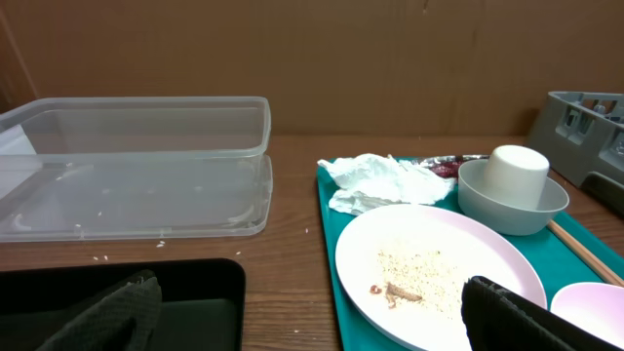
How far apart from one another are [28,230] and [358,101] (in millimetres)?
512

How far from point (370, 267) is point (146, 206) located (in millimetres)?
247

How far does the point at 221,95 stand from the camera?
584 mm

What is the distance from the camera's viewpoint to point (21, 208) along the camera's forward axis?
1.191 feet

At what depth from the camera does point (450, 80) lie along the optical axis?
585 mm

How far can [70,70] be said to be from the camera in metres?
0.549

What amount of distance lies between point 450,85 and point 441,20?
0.117 meters

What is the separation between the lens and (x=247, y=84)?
1.885 ft

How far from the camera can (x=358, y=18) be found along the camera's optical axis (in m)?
0.520

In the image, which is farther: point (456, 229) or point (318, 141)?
point (318, 141)

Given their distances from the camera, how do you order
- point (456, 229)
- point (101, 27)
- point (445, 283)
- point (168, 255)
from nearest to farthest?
point (445, 283), point (168, 255), point (456, 229), point (101, 27)

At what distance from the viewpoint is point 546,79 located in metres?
0.596

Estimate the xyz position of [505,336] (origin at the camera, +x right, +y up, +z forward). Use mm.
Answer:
(47, -39, 76)

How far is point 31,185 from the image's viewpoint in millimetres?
343

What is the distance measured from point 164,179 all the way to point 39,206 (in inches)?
6.36

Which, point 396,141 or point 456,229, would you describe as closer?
point 456,229

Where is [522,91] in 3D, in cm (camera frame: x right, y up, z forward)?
(40.3, 16.4, 60.5)
